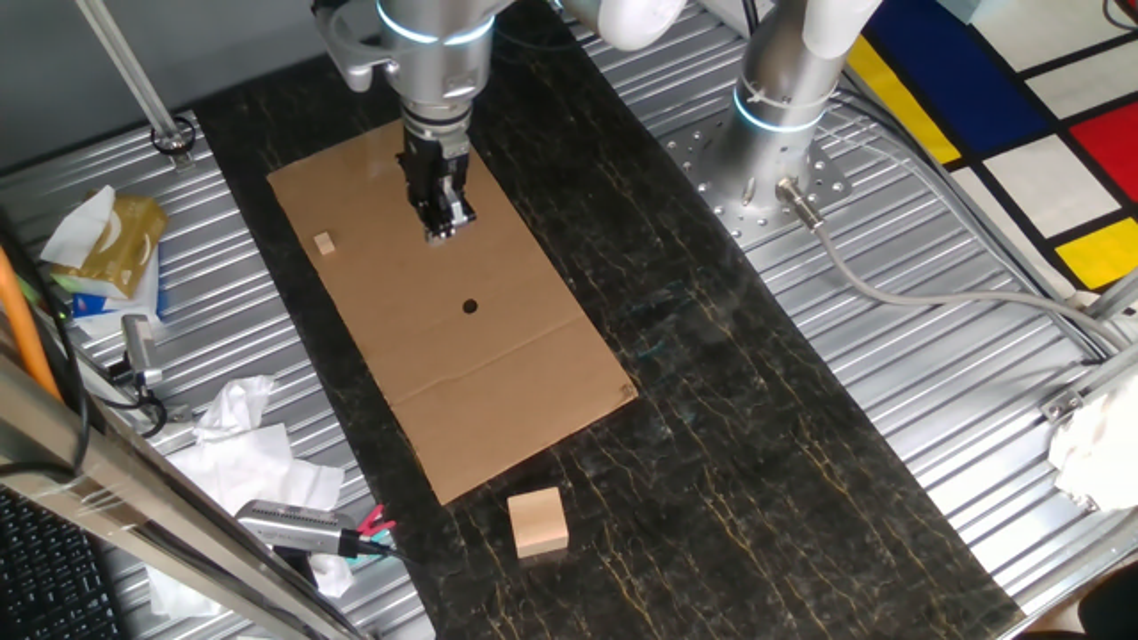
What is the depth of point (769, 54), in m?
0.993
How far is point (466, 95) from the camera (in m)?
0.746
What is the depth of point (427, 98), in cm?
73.6
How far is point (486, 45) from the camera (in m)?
0.730
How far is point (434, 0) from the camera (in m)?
0.650
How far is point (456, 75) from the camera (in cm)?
72.0
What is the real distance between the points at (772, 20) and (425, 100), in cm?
46.4
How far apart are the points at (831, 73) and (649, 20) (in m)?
0.426
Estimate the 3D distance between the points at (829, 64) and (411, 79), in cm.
52.9
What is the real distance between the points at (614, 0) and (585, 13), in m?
0.036
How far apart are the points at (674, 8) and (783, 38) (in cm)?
33.7
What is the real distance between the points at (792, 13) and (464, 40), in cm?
42.6
